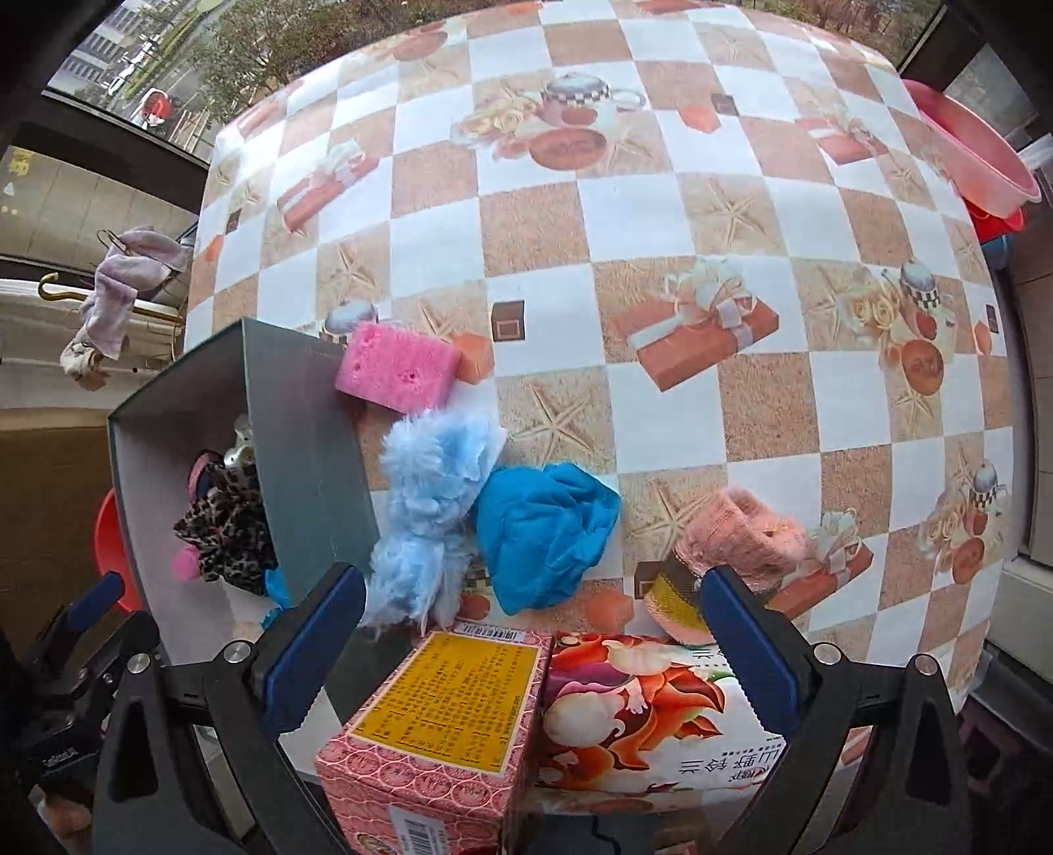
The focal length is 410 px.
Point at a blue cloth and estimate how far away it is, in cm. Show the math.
Location: (543, 523)
Opposite edges: (481, 547), (617, 516)
Size in pixels = √((617 - 481)² + (547 - 516)²) = 139 px
Real size ≈ 6.9 cm
Depth = focal length · real size / size in pixels = 410 · 6.9 / 139 = 20.4 cm
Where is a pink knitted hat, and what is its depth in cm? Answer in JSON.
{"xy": [736, 529], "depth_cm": 17.0}
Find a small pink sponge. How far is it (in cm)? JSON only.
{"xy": [400, 369], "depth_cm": 22.5}
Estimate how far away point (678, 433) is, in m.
0.22
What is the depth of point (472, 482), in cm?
20.6
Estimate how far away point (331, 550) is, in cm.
19.9
